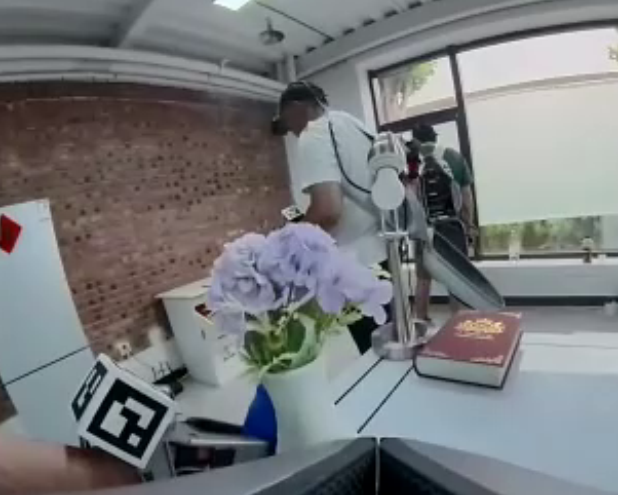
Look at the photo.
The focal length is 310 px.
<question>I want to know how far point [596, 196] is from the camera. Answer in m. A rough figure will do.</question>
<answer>2.0</answer>
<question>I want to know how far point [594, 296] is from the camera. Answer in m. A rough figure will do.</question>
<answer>1.9</answer>
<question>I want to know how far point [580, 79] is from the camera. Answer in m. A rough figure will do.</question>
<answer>2.0</answer>
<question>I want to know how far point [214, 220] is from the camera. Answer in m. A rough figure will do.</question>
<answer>3.2</answer>
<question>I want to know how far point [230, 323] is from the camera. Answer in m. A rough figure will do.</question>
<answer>0.2</answer>
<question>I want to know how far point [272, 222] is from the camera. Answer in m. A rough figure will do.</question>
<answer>3.7</answer>
